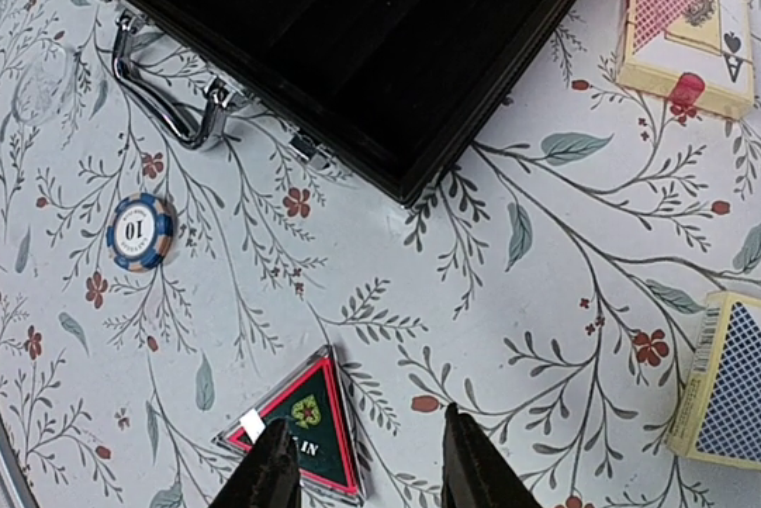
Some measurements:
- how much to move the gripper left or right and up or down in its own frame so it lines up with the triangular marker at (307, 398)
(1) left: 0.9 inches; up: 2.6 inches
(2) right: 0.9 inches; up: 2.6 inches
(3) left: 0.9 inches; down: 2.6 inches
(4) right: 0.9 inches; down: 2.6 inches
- 3
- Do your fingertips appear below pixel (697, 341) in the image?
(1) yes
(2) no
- 1
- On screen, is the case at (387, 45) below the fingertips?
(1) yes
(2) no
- 2
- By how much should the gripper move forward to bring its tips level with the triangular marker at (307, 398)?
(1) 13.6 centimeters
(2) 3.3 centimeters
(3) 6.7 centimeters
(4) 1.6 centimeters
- 3
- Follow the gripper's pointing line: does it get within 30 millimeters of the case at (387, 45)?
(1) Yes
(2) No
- 2
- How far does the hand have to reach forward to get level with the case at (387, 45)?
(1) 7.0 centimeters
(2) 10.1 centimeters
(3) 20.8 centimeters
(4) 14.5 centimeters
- 4
